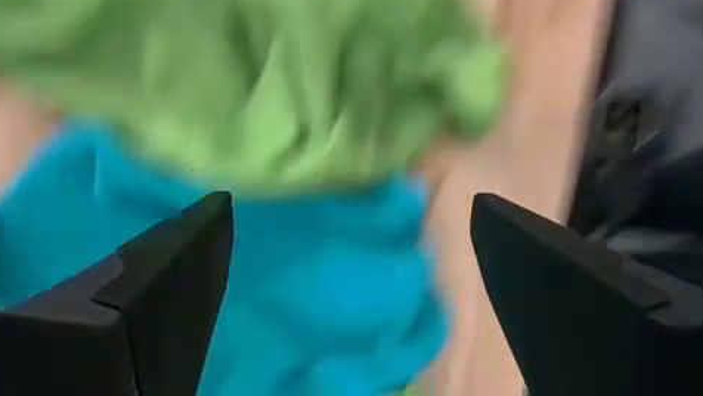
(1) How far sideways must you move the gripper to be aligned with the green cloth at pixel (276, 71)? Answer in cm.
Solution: 3.0 cm to the left or so.
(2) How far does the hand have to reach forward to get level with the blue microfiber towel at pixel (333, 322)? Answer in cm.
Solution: 12.2 cm from the fingertips.
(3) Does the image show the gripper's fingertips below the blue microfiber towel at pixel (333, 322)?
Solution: No.
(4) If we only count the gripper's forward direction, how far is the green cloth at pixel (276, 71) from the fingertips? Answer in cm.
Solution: Around 14.5 cm forward.
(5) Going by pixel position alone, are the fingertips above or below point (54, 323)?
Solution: The fingertips appear above point (54, 323) in the image.
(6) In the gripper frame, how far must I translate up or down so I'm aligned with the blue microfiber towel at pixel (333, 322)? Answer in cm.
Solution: Go 13.8 cm down.
